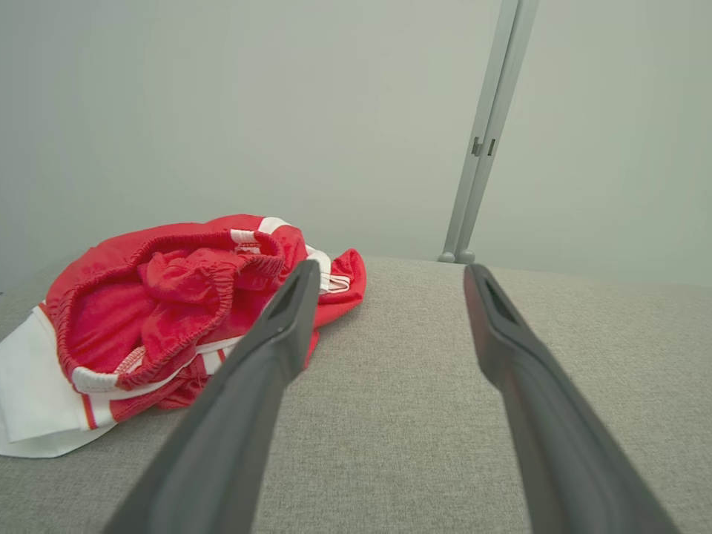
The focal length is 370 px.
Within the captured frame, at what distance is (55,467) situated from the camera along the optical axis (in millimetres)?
204

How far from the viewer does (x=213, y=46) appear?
0.57 meters

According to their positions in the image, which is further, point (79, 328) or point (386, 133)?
point (386, 133)

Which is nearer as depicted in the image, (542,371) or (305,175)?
(542,371)

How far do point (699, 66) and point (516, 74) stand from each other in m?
0.40

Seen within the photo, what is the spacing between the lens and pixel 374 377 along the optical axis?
0.28m

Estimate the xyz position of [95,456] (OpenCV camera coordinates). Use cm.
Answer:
(-14.8, 10.8, 21.1)

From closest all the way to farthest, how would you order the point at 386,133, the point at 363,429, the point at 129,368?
the point at 129,368
the point at 363,429
the point at 386,133

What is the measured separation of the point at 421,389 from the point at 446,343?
0.201ft

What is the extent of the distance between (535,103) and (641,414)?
0.60m

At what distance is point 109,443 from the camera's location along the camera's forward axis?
21.8cm

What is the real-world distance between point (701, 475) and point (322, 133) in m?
0.65

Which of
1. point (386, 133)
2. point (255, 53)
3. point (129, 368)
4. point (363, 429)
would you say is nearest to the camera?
point (129, 368)

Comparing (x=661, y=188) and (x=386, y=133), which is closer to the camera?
(x=386, y=133)

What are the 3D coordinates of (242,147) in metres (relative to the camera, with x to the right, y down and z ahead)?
(-0.200, -0.212, 0.648)

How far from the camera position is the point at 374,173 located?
691 millimetres

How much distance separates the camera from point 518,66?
2.059 feet

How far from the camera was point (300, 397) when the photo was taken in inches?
10.13

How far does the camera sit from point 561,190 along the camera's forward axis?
753 millimetres

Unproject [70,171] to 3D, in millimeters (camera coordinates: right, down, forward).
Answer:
(-496, -166, 639)

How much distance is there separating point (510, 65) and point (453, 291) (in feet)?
1.58

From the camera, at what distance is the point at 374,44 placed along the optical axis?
58.8 centimetres

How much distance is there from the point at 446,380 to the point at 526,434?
23.2 cm
